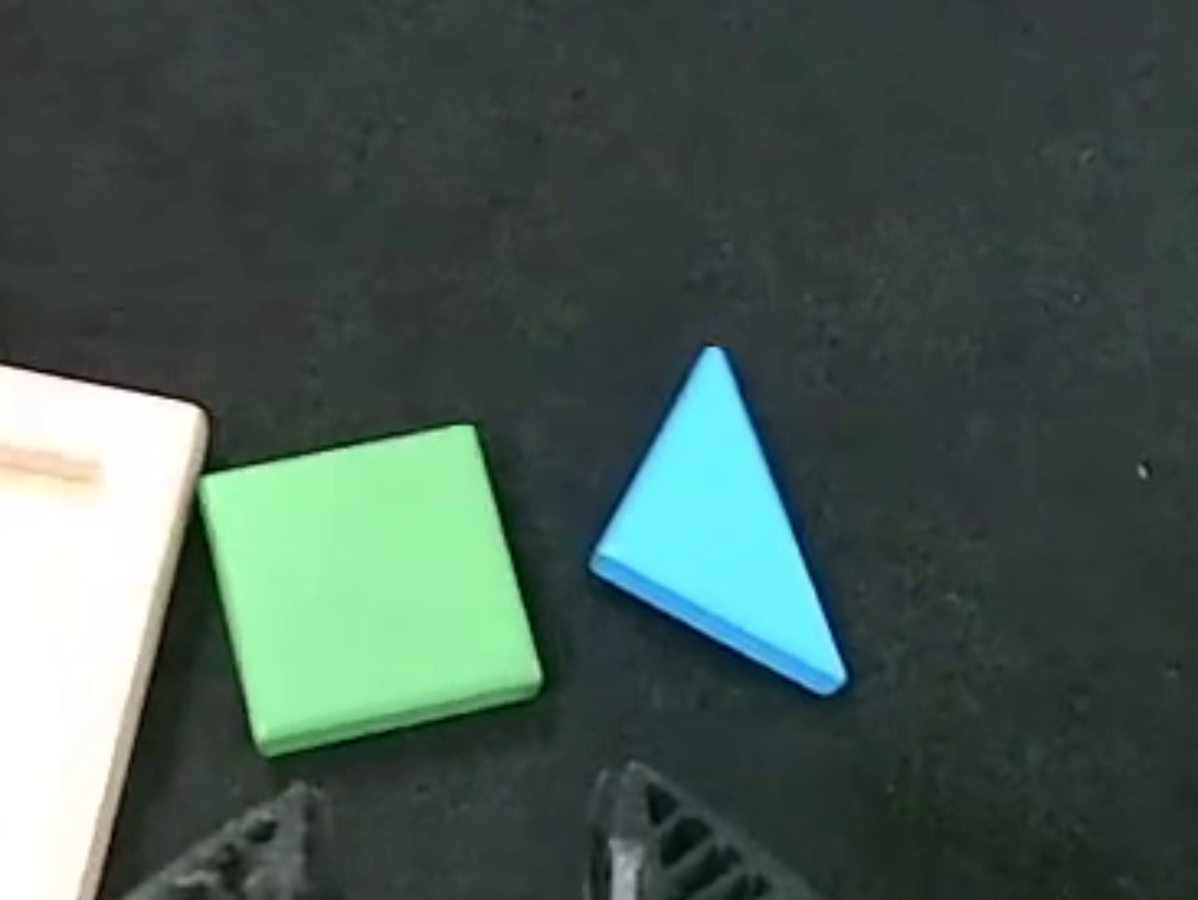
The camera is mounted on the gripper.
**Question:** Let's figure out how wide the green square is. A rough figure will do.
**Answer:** 36 millimeters

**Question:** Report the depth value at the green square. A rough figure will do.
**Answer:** 182 millimeters

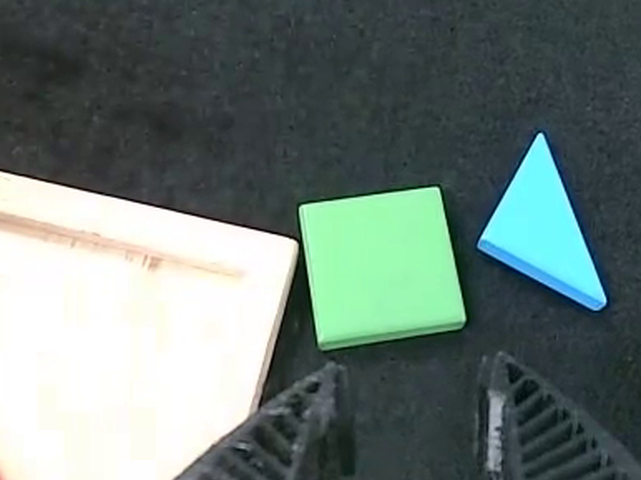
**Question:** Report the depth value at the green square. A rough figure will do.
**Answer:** 179 millimeters

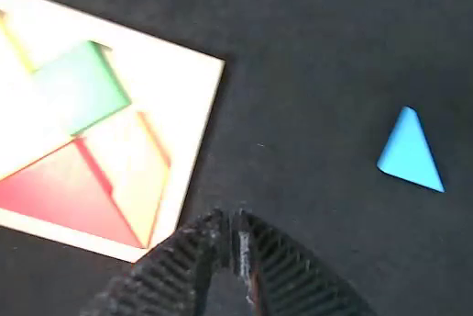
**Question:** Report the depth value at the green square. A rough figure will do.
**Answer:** 210 millimeters

